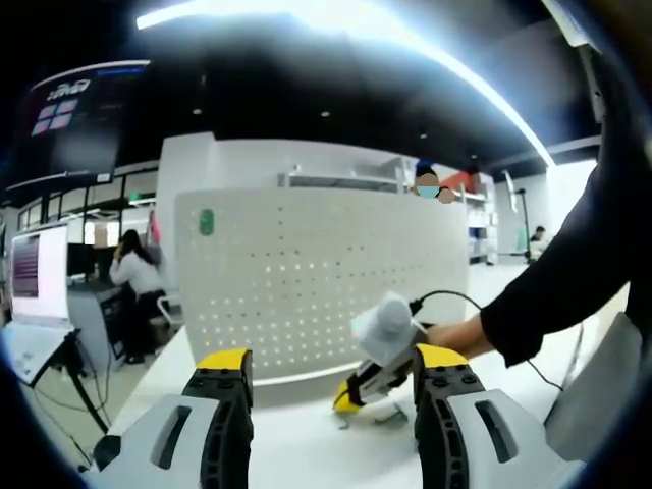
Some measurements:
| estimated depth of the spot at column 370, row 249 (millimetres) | 427 |
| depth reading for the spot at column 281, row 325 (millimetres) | 366 |
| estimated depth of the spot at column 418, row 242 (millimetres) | 473 |
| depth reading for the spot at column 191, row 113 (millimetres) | 1800 |
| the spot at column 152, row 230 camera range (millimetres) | 1870 |
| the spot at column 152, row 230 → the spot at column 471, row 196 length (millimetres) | 4981 |
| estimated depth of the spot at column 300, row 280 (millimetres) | 378 |
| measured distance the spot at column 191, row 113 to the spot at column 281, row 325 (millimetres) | 2743 |
